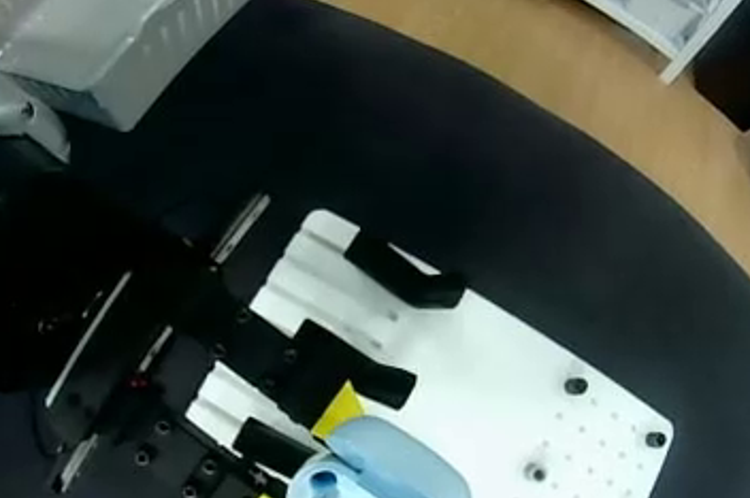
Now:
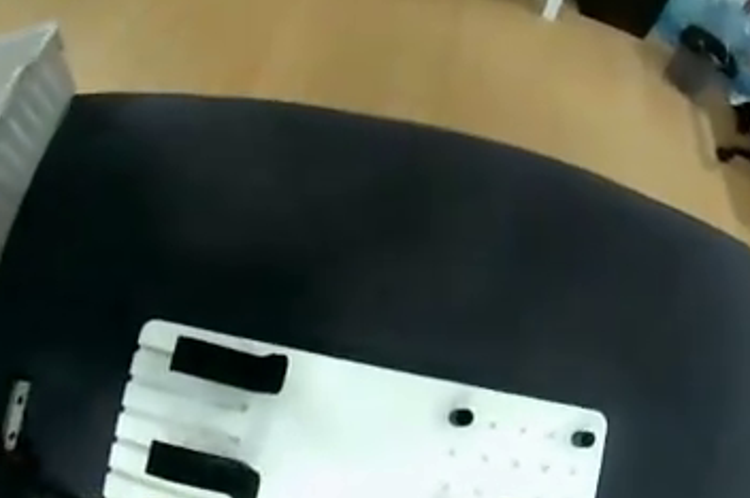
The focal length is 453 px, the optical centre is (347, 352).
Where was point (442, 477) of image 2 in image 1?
[545, 435]
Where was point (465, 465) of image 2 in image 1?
[565, 430]
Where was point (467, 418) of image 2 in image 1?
[580, 388]
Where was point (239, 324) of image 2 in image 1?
[405, 241]
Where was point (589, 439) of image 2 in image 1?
[660, 441]
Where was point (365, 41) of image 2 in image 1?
[491, 42]
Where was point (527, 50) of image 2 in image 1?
[636, 102]
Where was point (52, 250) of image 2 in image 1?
[219, 112]
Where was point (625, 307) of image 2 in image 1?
[706, 345]
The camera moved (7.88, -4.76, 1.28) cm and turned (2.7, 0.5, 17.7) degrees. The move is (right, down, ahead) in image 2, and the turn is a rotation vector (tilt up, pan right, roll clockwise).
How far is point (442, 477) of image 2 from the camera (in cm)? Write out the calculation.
In image 1: (545, 435)
Lens distortion: too large to triangulate
Estimated depth ≈ 24.5 cm
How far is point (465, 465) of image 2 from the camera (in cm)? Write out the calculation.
In image 1: (565, 430)
Lens distortion: too large to triangulate
Estimated depth ≈ 24.6 cm
